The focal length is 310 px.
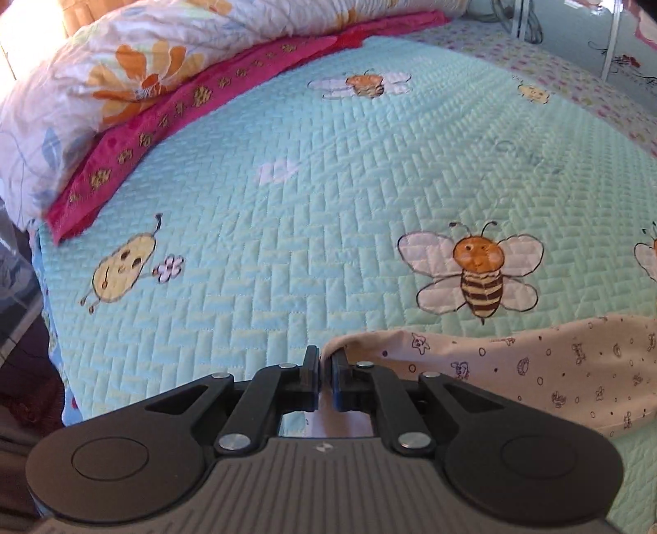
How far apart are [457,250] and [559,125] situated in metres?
0.384

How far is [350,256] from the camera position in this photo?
266 millimetres

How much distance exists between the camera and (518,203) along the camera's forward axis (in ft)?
0.920

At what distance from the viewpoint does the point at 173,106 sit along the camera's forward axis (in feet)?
1.311

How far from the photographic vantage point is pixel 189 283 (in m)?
0.266

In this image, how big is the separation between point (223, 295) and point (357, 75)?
460 mm

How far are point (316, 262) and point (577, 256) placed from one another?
26.9 centimetres

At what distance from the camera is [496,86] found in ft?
1.399

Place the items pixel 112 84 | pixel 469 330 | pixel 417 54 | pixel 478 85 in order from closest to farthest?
pixel 469 330, pixel 112 84, pixel 478 85, pixel 417 54

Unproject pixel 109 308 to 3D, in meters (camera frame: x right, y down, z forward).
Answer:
(-0.223, 0.027, 0.262)

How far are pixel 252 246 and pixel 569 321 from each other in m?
0.300

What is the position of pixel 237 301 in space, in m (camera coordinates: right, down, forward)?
(-0.073, 0.016, 0.252)

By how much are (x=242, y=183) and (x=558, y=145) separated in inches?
17.97

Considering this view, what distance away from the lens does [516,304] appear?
22.5 cm

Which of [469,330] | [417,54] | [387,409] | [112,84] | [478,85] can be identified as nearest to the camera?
[387,409]

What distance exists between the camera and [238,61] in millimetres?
458

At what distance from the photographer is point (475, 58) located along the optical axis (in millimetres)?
505

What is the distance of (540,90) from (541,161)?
0.310m

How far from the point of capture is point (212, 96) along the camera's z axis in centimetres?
44.2

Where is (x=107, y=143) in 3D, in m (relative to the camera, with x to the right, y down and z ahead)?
(-0.336, -0.215, 0.353)

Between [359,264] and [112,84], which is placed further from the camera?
[112,84]

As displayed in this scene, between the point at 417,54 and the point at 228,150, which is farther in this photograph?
the point at 417,54
